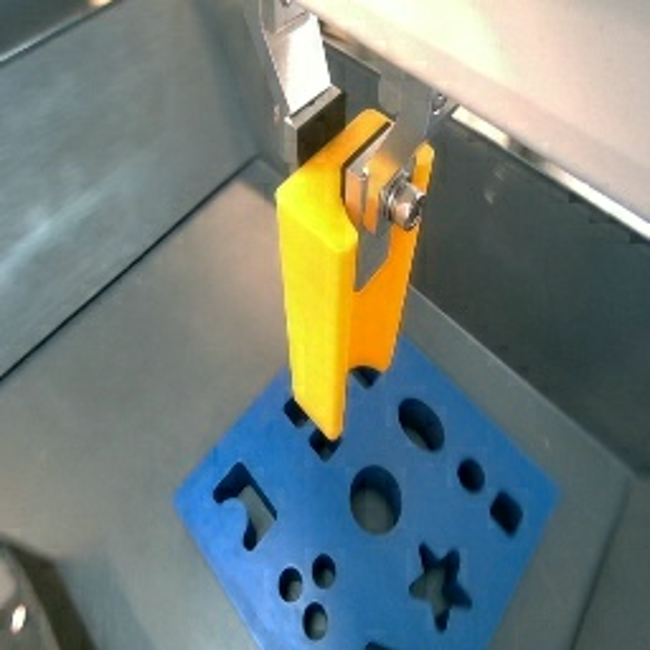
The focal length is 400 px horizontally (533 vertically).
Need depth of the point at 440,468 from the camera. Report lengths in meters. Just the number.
0.333
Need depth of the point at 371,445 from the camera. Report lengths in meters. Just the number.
0.343
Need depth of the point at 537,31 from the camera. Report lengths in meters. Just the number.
0.061
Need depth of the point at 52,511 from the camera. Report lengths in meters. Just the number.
0.372
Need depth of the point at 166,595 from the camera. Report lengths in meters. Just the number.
0.340
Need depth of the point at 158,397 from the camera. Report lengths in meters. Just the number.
0.421
